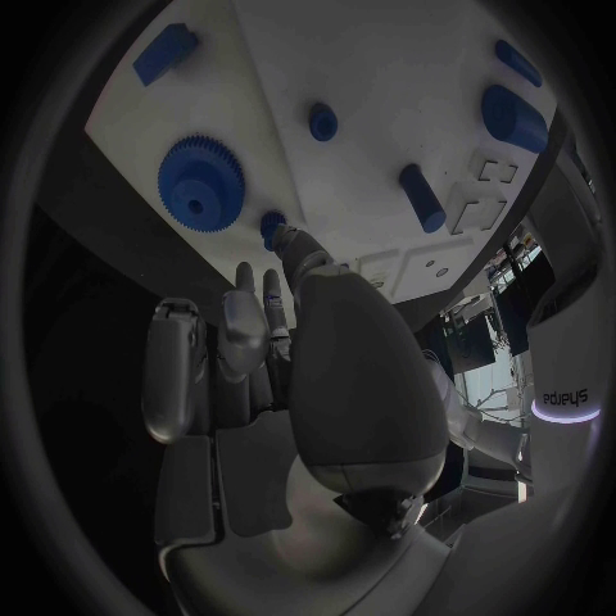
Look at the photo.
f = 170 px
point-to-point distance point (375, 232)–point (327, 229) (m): 0.060
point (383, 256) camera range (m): 0.188
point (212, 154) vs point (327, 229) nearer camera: point (212, 154)
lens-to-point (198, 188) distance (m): 0.081
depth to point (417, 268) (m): 0.210
